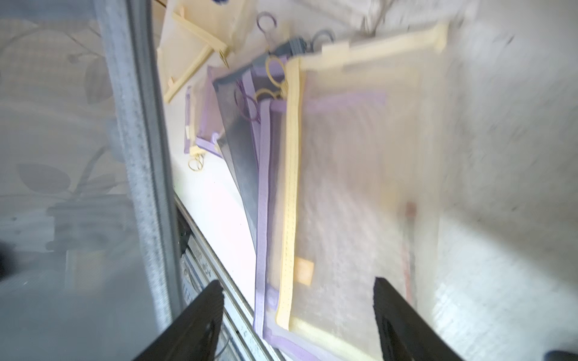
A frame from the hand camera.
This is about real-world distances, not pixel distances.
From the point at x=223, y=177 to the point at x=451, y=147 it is 28 centimeters.
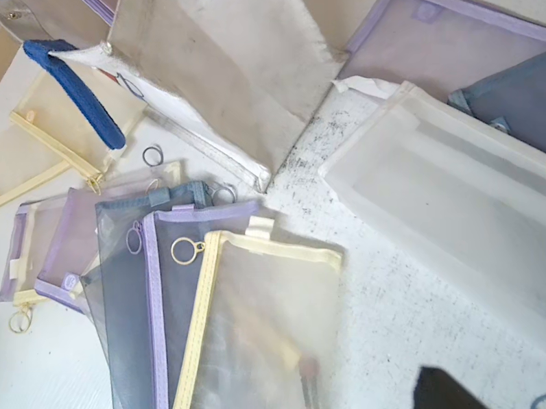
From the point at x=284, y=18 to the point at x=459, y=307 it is 24 centimeters.
